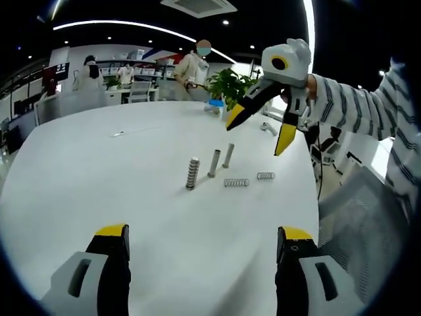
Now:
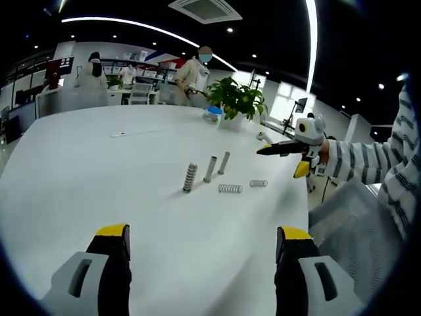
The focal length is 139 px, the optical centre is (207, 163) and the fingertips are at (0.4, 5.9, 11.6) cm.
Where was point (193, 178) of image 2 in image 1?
[196, 173]
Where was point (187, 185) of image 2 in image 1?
[190, 181]
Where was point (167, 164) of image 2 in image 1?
[168, 160]
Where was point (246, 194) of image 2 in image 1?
[252, 187]
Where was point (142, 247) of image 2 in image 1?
[144, 246]
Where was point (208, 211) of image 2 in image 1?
[213, 208]
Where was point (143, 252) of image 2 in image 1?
[145, 251]
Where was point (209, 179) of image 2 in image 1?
[213, 173]
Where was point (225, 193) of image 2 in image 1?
[231, 187]
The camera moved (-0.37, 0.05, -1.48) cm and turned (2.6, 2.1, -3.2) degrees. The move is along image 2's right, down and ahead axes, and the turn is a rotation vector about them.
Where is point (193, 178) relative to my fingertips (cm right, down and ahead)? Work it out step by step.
In image 1: (196, 173)
Lens distortion: small
Without the rotation = (196, 173) rotated by (-2.6, -2.1, 3.2) degrees = (190, 179)
Parallax in x = 190 − 193 = -3 px, too small to triangulate
Depth ≈ 24.0 cm
Right of the camera = (x − centre x) × depth ÷ focal length = (193 − 207) × 24.0 ÷ 139 = -2.4 cm
Down from the camera = (y − centre y) × depth ÷ focal length = (178 − 163) × 24.0 ÷ 139 = 2.6 cm
From the fingertips = (right, down, depth) − fingertips = (-2.4, 2.6, 24.0) − (0.4, 5.9, 11.6) = (-2.8, -3.3, 12.4) cm
Between the fingers? no
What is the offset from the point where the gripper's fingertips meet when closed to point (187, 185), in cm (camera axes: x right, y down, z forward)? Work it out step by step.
In image 1: (190, 181)
Lens distortion: small
Without the rotation = (190, 181) rotated by (-2.6, -2.1, 3.2) degrees = (184, 186)
Parallax in x = 184 − 187 = -3 px, too small to triangulate
Depth ≈ 24.3 cm
Right of the camera = (x − centre x) × depth ÷ focal length = (187 − 207) × 24.3 ÷ 139 = -3.5 cm
Down from the camera = (y − centre y) × depth ÷ focal length = (185 − 163) × 24.3 ÷ 139 = 3.8 cm
From the fingertips = (right, down, depth) − fingertips = (-3.5, 3.8, 24.3) − (0.4, 5.9, 11.6) = (-3.9, -2.1, 12.7) cm
Between the fingers? no
